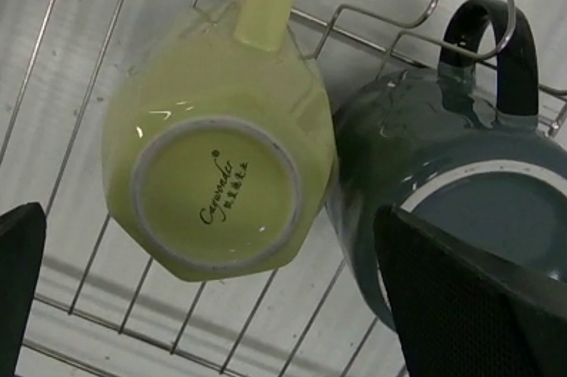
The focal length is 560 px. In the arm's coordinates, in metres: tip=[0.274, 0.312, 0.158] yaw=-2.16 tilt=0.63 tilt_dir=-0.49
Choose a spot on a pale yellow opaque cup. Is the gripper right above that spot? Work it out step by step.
Pale yellow opaque cup: pixel (219, 140)
Where the gripper would land: (205, 192)
Error right in the image ≈ 0.004 m
Error up in the image ≈ 0.015 m
Image right, in the arm's axes = (cos(yaw), sin(yaw)) = (cos(-2.16), sin(-2.16)) = (-0.556, -0.831)
Image up, in the arm's axes = (-sin(yaw), cos(yaw)) = (0.831, -0.556)
Move = error right × image right + error up × image up = 0.004 × (-0.556, -0.831) + 0.015 × (0.831, -0.556) = (0.010, -0.012) m
Goal = tip + move = (0.274, 0.312) + (0.010, -0.012) = (0.284, 0.300) m
Distance to move = √(0.010² + (-0.012)²) = 0.016 m
Lined up (within 0.02 m)? 0.016 < 0.02, so yes
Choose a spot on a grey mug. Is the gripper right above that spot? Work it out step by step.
Grey mug: pixel (444, 152)
Where the gripper would land: (205, 192)
Error right in the image ≈ 0.072 m
Error up in the image ≈ 0.006 m
Image right, in the arm's axes = (cos(yaw), sin(yaw)) = (cos(-2.16), sin(-2.16)) = (-0.556, -0.831)
Image up, in the arm's axes = (-sin(yaw), cos(yaw)) = (0.831, -0.556)
Move = error right × image right + error up × image up = 0.072 × (-0.556, -0.831) + 0.006 × (0.831, -0.556) = (-0.035, -0.063) m
Goal = tip + move = (0.274, 0.312) + (-0.035, -0.063) = (0.239, 0.249) m
Distance to move = √((-0.035)² + (-0.063)²) = 0.072 m
Lined up (within 0.02 m)? 0.072 ≥ 0.02, so no
